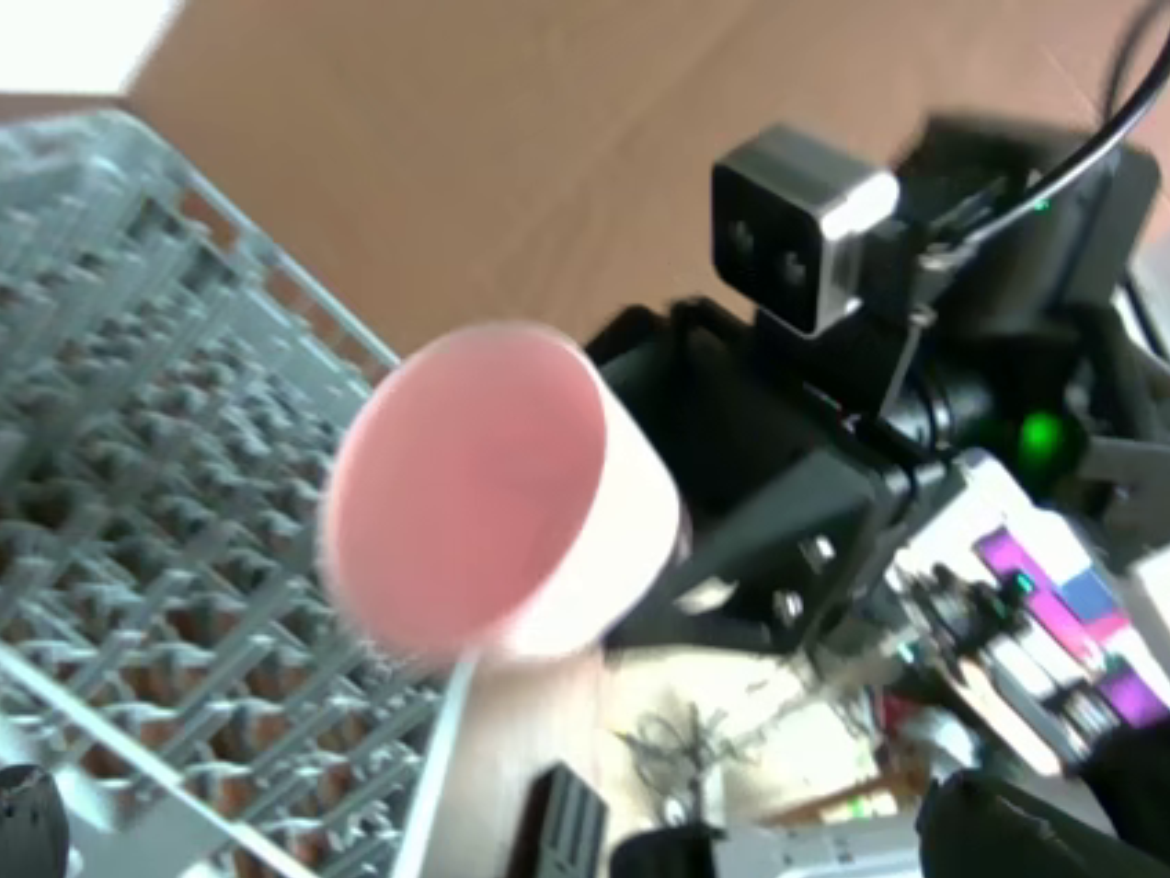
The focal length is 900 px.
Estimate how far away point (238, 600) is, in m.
0.582
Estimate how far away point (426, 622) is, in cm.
19.7
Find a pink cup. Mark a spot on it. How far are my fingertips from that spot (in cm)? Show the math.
Where the fingertips would meet: pixel (491, 814), depth ≈ 9.5 cm
Pink cup: pixel (503, 514), depth ≈ 19.8 cm
Ahead = object depth - fingertip depth = 19.8 - 9.5 = 10.3 cm
Right of the fingertips ≈ 0.2 cm
Down from the fingertips ≈ -3.0 cm
Straight-line distance = sqrt(ahead^2 + right^2 + down^2) = sqrt(10.3^2 + 0.2^2 + (-3.0)^2) = 10.7 cm
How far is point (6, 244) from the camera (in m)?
0.601
